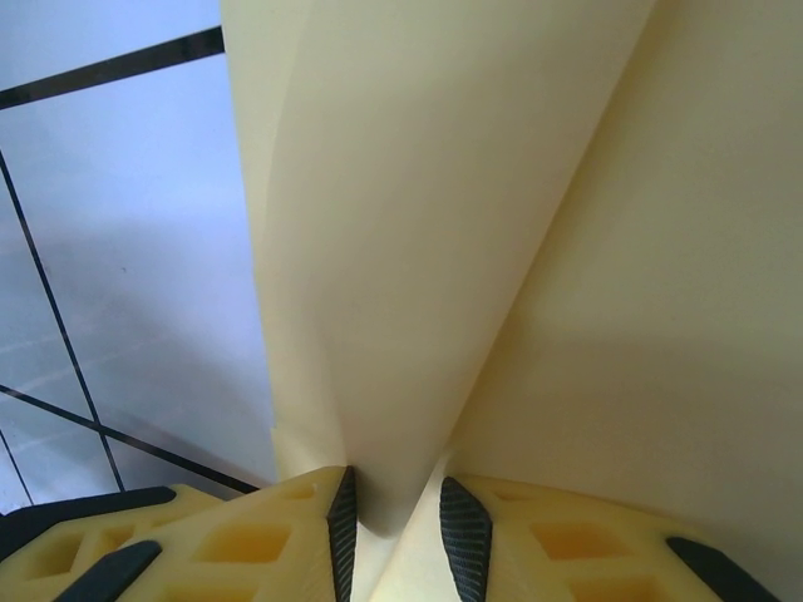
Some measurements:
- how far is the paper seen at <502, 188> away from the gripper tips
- 0.059 metres
